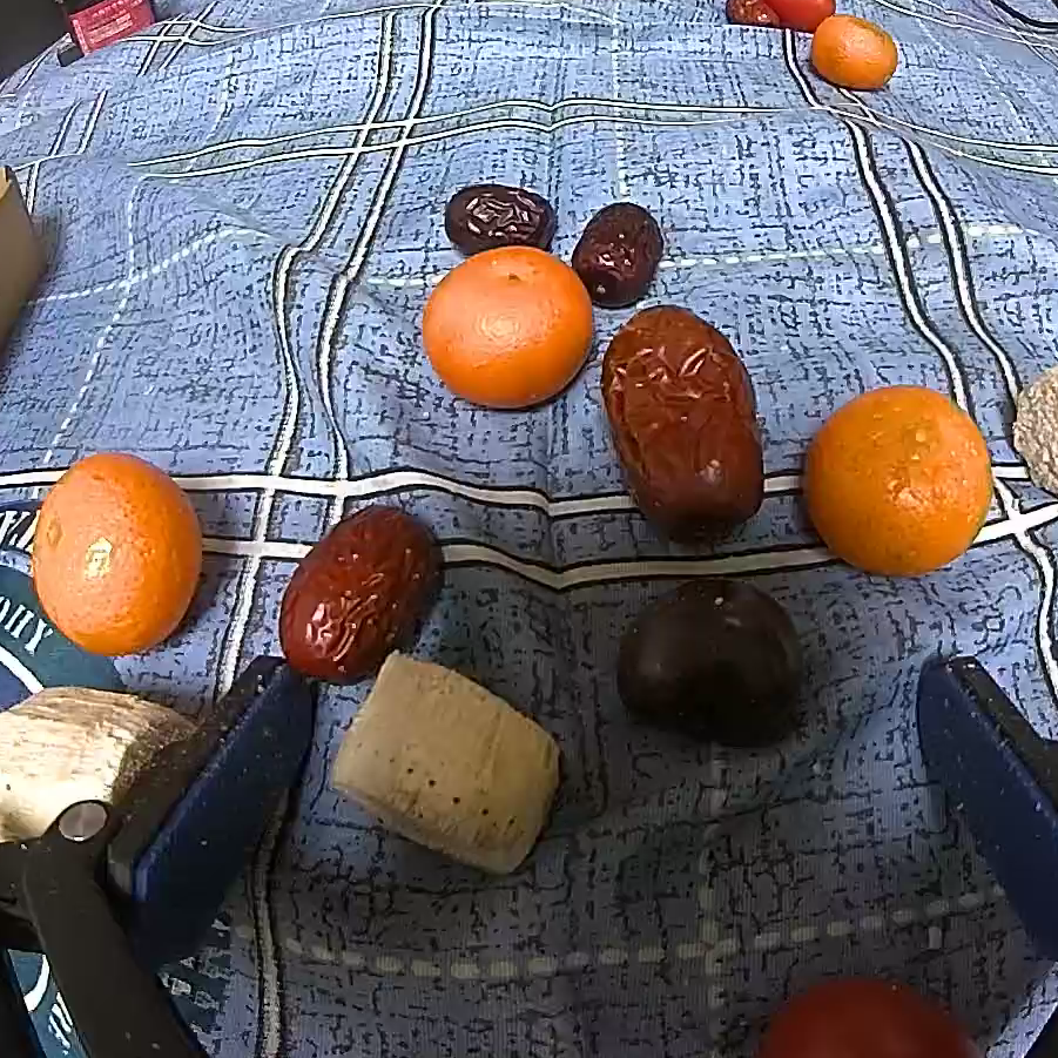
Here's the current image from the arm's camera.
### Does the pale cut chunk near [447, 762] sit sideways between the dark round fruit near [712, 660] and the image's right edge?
no

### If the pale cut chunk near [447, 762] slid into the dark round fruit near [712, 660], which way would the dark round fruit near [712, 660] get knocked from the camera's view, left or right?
right

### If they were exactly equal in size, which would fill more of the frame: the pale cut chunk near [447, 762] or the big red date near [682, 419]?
the pale cut chunk

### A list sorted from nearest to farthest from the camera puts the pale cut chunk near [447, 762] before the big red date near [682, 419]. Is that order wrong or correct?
correct

